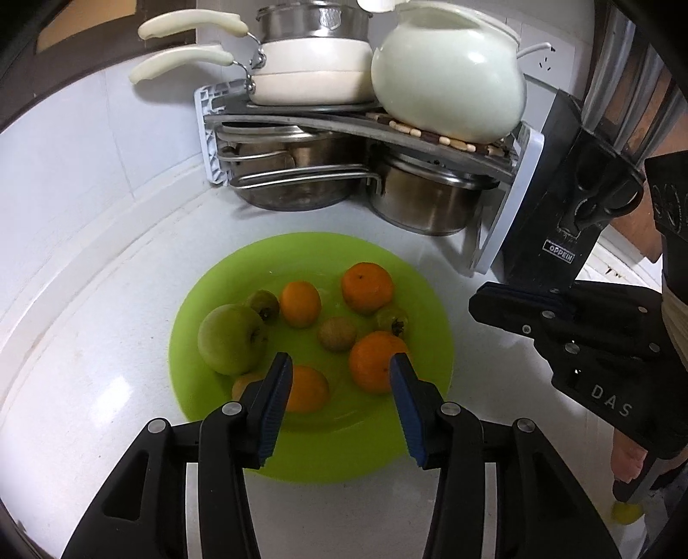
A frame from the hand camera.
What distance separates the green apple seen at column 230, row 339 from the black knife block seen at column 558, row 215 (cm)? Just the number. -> 30.3
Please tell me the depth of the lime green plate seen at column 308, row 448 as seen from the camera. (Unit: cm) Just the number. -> 14.1
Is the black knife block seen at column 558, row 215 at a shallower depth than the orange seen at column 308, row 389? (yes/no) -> no
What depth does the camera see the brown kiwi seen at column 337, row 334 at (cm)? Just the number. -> 18.4
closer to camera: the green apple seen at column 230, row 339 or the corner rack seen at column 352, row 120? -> green apple
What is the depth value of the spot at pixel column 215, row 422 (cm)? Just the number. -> 6.8
